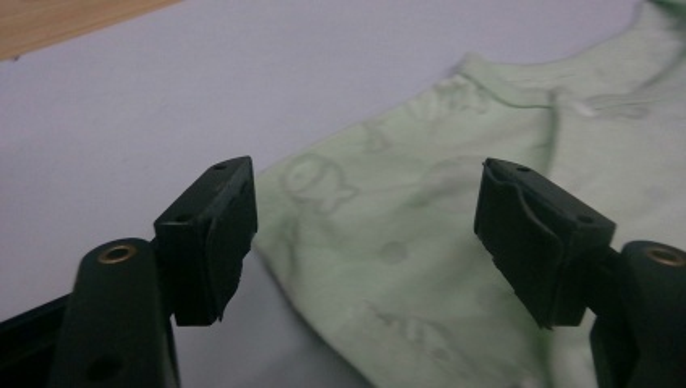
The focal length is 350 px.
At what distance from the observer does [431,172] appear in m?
0.13

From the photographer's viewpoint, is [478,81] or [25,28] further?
[25,28]

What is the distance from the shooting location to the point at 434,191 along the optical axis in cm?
12.3

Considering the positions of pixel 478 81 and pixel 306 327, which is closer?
pixel 306 327

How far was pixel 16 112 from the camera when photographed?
0.14 metres

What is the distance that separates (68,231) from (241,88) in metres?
0.08

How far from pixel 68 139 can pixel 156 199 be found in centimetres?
4.9

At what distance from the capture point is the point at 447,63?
153mm

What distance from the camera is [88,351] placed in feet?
0.15

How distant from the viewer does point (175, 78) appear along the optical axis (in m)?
0.15

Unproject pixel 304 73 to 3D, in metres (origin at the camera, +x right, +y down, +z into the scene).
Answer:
(-0.016, -0.052, 0.151)

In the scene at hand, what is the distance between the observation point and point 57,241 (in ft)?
0.38

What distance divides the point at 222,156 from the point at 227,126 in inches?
0.53

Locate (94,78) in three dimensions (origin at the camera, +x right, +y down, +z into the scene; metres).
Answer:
(-0.107, -0.050, 0.151)

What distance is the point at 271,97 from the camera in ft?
0.47

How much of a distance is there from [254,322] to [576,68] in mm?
164

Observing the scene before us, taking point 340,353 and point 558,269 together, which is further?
point 340,353

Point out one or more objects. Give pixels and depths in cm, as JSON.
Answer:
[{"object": "sleeve cloth", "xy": [405, 275], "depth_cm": 10.9}]
